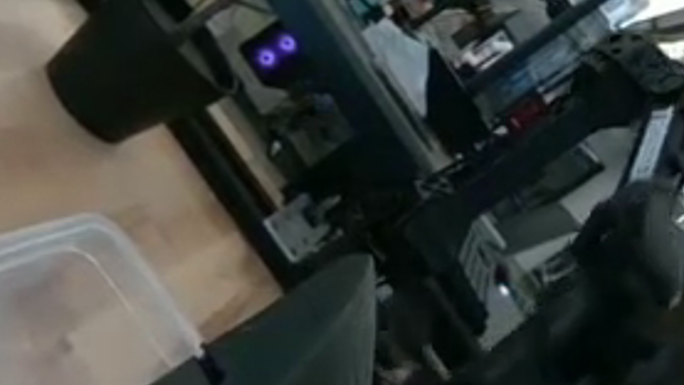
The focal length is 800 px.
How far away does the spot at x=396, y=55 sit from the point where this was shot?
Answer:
1301 millimeters
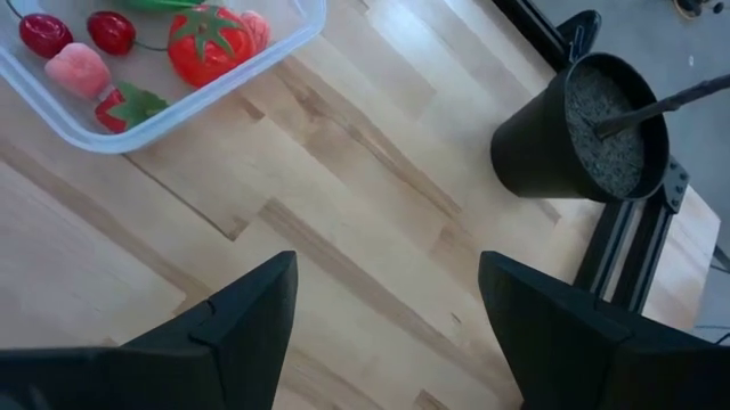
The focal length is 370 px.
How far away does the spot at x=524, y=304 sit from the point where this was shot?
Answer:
84 millimeters
